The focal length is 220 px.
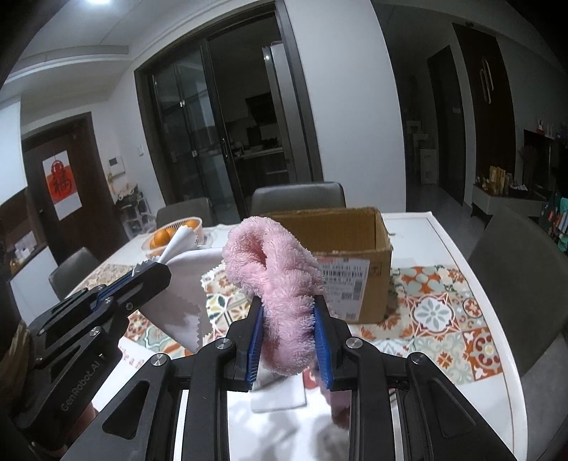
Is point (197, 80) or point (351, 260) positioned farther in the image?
point (197, 80)

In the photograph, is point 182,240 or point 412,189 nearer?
point 182,240

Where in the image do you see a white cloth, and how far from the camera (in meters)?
[277, 390], 0.259 meters

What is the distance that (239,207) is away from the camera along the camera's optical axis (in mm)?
1865

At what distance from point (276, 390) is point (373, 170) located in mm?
1415

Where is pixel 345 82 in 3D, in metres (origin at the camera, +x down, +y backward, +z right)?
(-1.022, -1.068, 0.368)

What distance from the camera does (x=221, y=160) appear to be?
5.561ft

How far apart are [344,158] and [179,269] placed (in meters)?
1.42

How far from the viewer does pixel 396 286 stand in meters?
0.39

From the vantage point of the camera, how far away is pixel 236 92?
2.97 meters

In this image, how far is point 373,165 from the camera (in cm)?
131.5

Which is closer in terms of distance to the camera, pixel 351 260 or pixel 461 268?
pixel 351 260

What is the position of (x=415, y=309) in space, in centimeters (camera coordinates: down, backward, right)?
(11.6, -32.7, 22.6)

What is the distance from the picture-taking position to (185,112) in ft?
4.96

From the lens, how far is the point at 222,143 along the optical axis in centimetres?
157.8

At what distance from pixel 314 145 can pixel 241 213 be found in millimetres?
884

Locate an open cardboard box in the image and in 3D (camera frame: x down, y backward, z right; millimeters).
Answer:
(355, 245), at (2, -414, 133)

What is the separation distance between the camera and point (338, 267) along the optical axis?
0.918 ft

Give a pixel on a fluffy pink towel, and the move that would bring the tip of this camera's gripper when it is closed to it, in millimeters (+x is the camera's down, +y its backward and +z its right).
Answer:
[273, 262], offset (-27, 21, -8)

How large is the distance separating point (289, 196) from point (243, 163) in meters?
3.03
